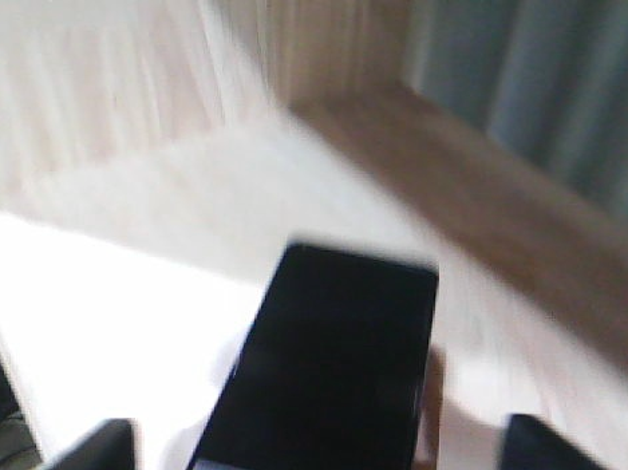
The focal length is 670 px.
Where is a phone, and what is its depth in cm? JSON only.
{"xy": [314, 407], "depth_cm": 25.4}
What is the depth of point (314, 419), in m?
0.250
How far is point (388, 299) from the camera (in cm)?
30.4
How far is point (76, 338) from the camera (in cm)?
28.6
